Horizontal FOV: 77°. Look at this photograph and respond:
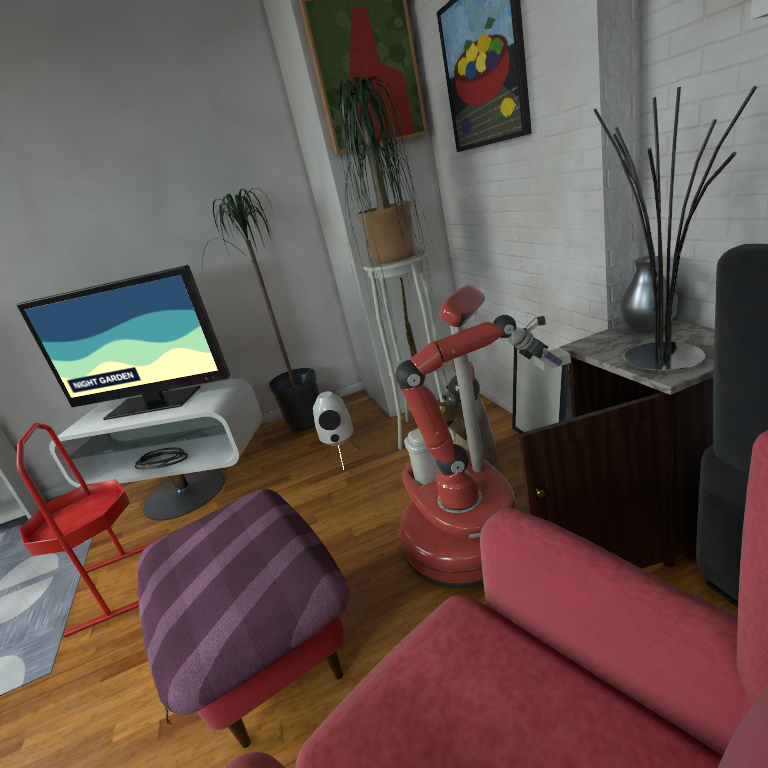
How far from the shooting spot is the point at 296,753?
1373 mm

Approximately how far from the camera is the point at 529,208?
2052mm

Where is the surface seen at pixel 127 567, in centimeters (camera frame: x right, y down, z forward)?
(-123.5, 88.3, 230.7)

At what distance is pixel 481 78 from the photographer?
203.0 cm

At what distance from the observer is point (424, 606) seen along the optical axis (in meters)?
1.732

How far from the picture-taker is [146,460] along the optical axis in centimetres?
269.0

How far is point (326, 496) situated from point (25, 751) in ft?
4.614

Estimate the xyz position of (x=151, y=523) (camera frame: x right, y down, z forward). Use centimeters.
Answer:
(-126.4, 75.9, 260.7)

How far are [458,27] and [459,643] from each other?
7.672 feet

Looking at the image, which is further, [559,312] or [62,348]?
[62,348]

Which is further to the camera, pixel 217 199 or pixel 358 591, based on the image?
pixel 217 199

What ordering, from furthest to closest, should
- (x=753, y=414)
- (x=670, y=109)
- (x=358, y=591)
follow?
1. (x=358, y=591)
2. (x=670, y=109)
3. (x=753, y=414)

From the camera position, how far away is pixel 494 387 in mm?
2928

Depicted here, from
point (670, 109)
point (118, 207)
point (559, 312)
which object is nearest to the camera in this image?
point (670, 109)

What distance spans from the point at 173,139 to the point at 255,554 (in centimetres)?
244.6

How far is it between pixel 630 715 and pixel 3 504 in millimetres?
3571

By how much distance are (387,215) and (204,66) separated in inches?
59.08

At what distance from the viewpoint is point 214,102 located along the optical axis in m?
2.758

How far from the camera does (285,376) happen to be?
10.952ft

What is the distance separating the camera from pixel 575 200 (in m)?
1.786

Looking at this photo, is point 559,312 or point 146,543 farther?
point 146,543

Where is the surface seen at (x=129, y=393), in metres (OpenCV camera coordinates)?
(-1.375, 0.051, 2.590)

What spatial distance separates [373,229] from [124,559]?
2024 mm
